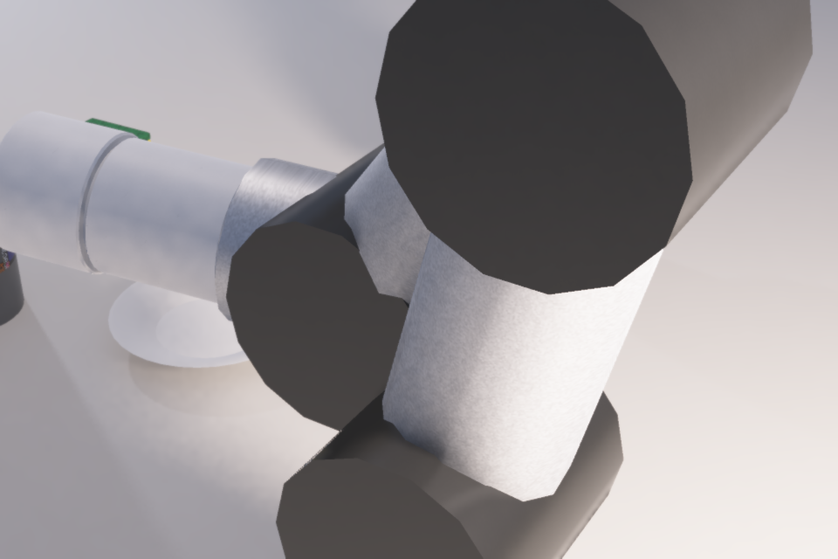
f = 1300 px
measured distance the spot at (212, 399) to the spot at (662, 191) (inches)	21
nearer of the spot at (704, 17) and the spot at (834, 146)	spot at (704, 17)
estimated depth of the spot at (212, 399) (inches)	34
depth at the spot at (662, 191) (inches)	14
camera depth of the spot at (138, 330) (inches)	36
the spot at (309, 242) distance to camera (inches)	21
